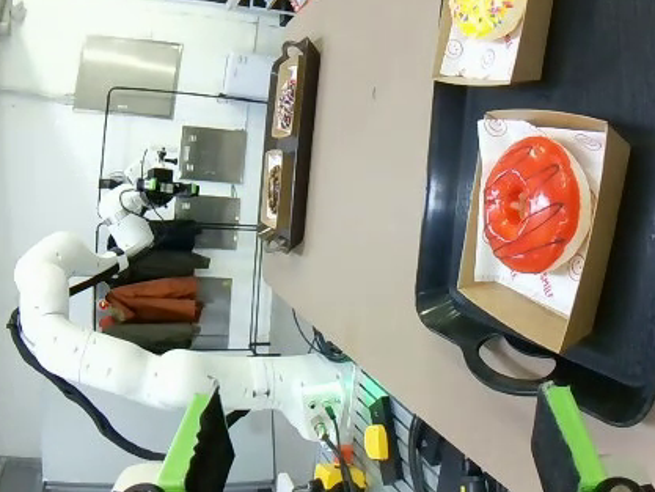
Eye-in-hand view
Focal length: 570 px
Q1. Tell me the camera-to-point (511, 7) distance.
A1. Estimated at 39.2cm.

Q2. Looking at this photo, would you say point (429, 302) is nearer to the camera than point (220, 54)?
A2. yep

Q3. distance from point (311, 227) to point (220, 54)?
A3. That's roughly 368.9cm.

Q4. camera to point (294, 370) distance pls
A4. Roughly 114.7cm from the viewpoint.

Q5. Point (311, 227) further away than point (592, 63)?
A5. yep

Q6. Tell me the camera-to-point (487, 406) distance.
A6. It's about 46.1cm away.

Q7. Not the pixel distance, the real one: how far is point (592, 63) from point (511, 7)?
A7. That's roughly 8.3cm.

